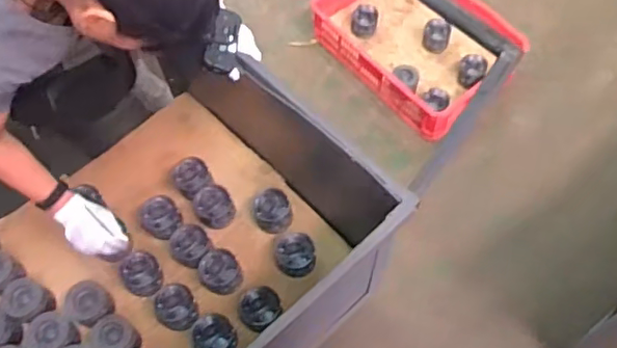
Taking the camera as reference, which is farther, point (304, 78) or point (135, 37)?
point (304, 78)

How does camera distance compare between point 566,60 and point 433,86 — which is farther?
point 566,60

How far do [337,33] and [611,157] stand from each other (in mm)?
947

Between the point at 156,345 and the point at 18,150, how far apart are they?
0.477 meters

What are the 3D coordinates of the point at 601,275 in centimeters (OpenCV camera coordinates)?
(76.4, 26.5, 150.4)

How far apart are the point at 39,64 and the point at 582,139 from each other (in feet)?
5.075

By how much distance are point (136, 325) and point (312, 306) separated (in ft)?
1.568

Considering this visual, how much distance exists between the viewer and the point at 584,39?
2212 millimetres

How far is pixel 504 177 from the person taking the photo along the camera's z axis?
171.6 centimetres

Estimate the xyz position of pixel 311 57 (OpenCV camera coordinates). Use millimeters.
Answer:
(10, -410, 2122)

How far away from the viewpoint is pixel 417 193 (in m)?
1.061

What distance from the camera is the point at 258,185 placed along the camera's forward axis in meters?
1.443

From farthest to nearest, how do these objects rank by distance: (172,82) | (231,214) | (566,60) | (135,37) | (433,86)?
(566,60), (433,86), (172,82), (231,214), (135,37)

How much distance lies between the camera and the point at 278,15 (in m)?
2.163

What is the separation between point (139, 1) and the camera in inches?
29.01

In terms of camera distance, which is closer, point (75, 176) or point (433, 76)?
point (75, 176)

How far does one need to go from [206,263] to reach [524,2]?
1735 millimetres

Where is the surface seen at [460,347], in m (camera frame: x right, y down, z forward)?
(0.392, 0.447, 1.489)

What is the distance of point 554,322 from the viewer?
144.5 cm

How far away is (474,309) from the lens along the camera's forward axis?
1.500 m

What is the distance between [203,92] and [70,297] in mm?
627

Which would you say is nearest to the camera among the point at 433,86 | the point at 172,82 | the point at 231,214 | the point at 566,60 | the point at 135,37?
the point at 135,37

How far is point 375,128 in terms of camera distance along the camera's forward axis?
6.131 ft
